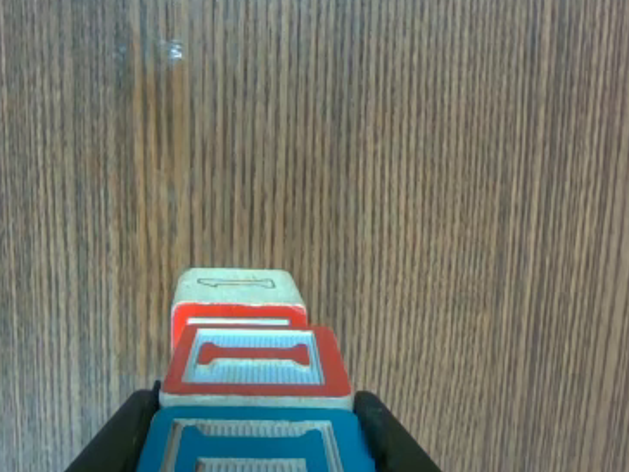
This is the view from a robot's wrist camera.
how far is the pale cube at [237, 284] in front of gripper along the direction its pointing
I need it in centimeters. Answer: 4.6 centimeters ahead.
